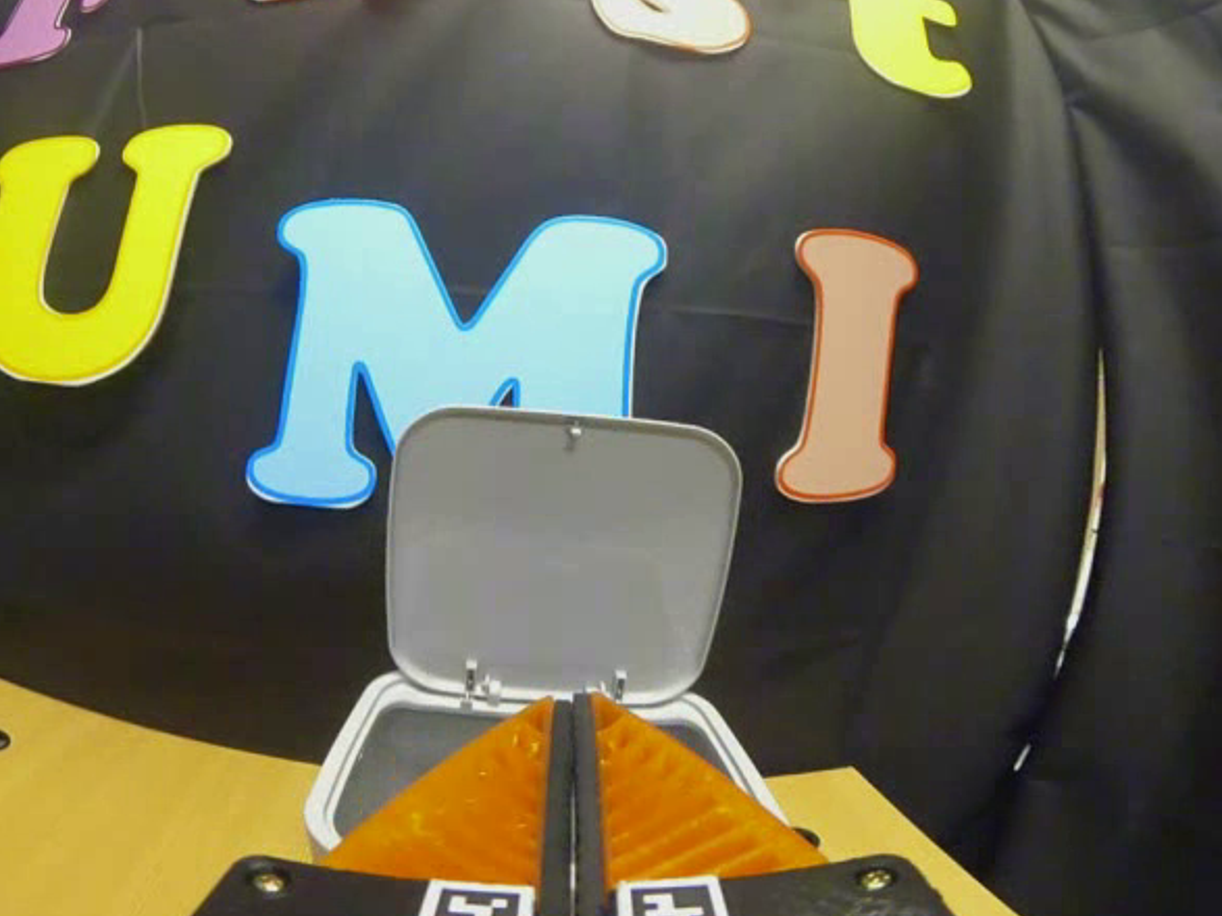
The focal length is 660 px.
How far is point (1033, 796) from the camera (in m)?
0.533
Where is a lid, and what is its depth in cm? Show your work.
Position in the image: (556, 509)
Edge pixels: (389, 544), (727, 573)
Size in the image = √((727 − 389)² + (573 − 544)²) = 339 px
Real size ≈ 18.5 cm
Depth = focal length × real size ÷ size in the image = 660 × 18.5 ÷ 339 = 36.0 cm
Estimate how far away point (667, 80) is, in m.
0.591
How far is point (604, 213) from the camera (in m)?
0.566
